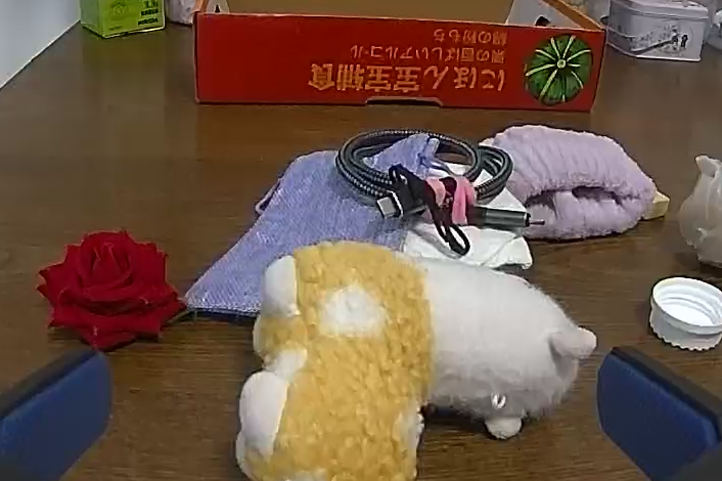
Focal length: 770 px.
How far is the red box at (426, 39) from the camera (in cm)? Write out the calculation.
Physical span ≈ 32.1 cm
Opposite edges: (195, 34), (603, 43)
Span in the image = √((603 − 195)² + (43 − 34)²) = 408 px
Distance from the camera = focal length × physical span ÷ span in the image = 770 × 32.1 ÷ 408 = 60.6 cm
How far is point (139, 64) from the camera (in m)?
0.67
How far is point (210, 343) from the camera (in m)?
0.31
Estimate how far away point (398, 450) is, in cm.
21.7
